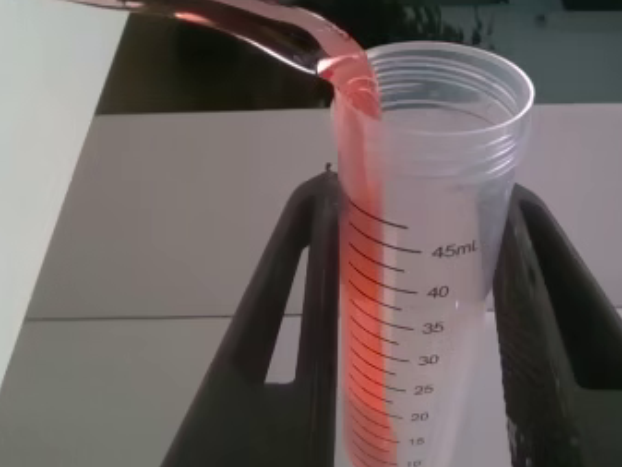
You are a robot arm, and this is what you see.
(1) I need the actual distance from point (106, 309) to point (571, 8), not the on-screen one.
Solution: Estimated: 414.7 centimeters.
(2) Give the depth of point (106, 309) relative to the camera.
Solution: Roughly 118.8 centimeters.
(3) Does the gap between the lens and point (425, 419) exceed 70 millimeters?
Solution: yes
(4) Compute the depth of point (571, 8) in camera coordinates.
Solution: It's 416.0 centimeters away.
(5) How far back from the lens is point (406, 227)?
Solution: That's 10.6 centimeters.
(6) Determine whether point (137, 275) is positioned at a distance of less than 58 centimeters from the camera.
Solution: no
